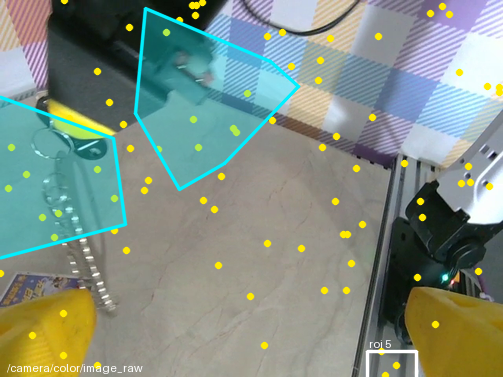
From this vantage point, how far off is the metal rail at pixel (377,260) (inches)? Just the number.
17.8

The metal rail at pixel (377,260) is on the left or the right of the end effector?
right

